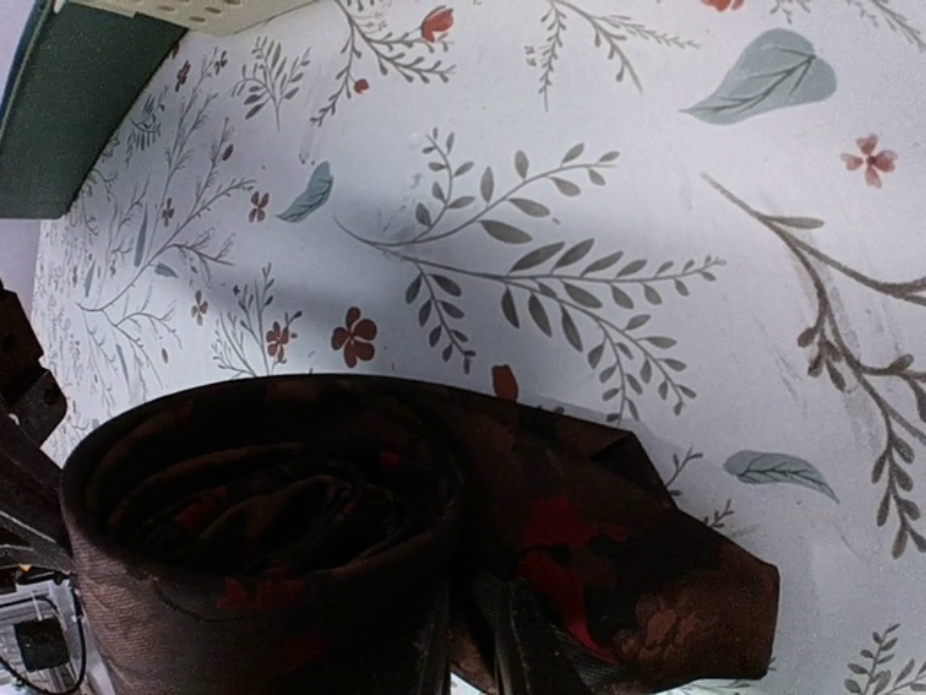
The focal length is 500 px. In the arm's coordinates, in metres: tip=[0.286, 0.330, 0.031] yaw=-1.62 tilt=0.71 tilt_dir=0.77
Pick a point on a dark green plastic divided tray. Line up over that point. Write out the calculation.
Dark green plastic divided tray: at (84, 61)
Spot straight below the gripper: (516, 563)
Offset right in the image ≈ -0.225 m
Offset up in the image ≈ 0.217 m
Image right, in the arm's axes = (cos(yaw), sin(yaw)) = (cos(-1.62), sin(-1.62)) = (-0.049, -0.999)
Image up, in the arm's axes = (-sin(yaw), cos(yaw)) = (0.999, -0.049)
Move = offset right * image right + offset up * image up = -0.225 * (-0.049, -0.999) + 0.217 * (0.999, -0.049) = (0.228, 0.214) m
New position = tip + move = (0.286, 0.330) + (0.228, 0.214) = (0.514, 0.544) m
Length of the move = sqrt(0.228^2 + 0.214^2) = 0.313 m
Lined up before moving (within 0.02 m)? 0.313 >= 0.02, so no
